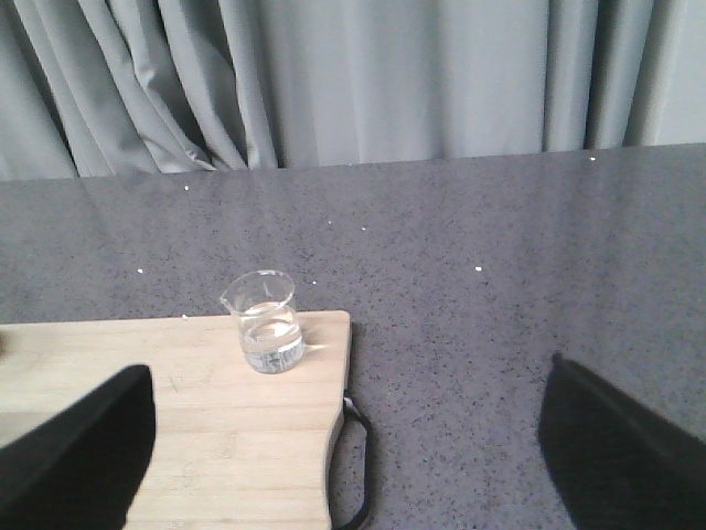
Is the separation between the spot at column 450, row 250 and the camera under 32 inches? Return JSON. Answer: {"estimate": true}
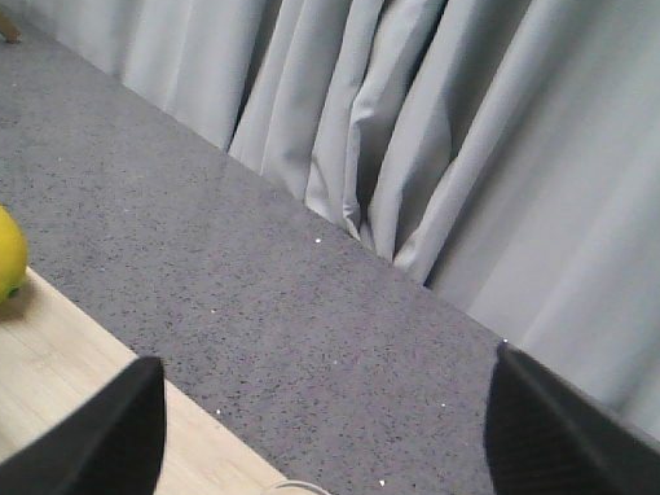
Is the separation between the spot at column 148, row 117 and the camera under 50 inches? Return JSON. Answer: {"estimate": true}
